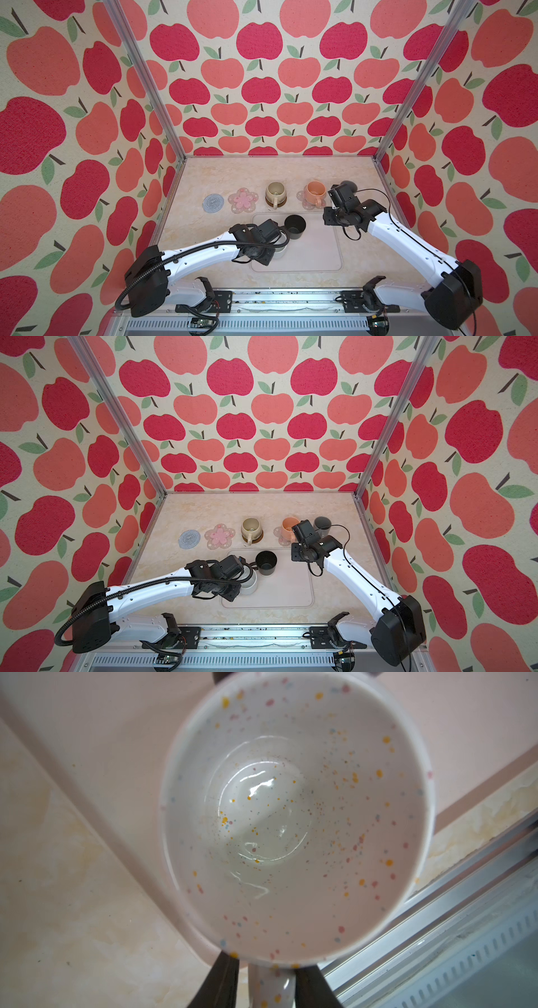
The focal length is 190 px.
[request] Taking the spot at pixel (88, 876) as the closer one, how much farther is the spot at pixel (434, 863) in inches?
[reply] 1.6 inches.
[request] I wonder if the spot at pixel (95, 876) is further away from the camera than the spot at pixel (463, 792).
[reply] No.
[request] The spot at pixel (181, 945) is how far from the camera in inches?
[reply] I'd estimate 6.4 inches.
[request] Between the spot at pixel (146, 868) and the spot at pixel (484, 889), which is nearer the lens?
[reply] I'd say the spot at pixel (146, 868).
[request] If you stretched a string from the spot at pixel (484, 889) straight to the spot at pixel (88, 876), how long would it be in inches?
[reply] Looks like 14.5 inches.
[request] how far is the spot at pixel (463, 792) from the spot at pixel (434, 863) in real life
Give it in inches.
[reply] Straight line: 2.6 inches.
